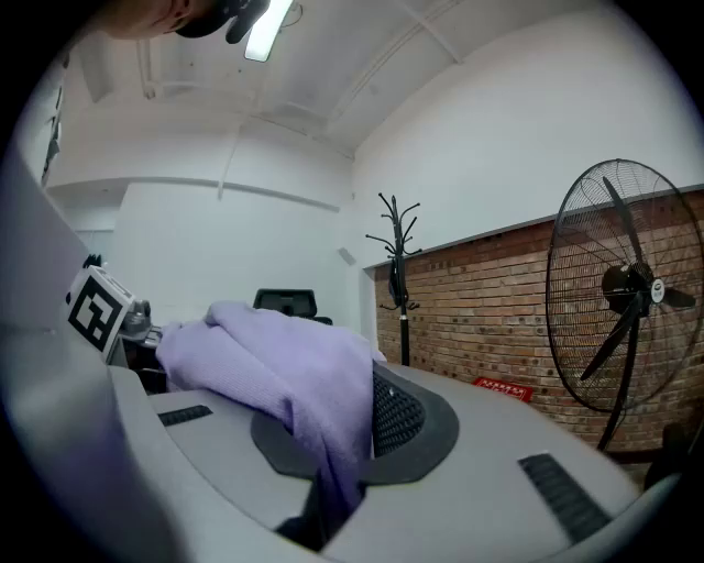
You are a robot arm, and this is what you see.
Quick sanity check: the surface at [344, 185] more than 3 m out from the camera?
Options: Yes | No
No
I'd like the distance from the camera to the surface at [374, 333].
Options: 7.49 m | 3.59 m | 1.72 m
1.72 m
Is the surface at [317, 276] less than 2 m from the camera?
Options: Yes | No
Yes
